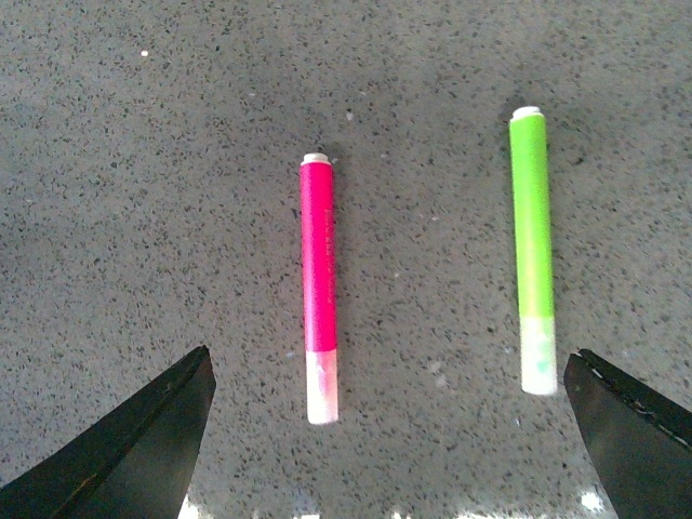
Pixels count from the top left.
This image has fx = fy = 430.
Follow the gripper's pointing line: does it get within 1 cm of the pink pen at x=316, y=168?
No.
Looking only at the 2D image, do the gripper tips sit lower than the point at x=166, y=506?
No.
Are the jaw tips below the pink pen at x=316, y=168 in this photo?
Yes.
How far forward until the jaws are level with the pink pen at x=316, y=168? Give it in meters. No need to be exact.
Approx. 0.13 m.
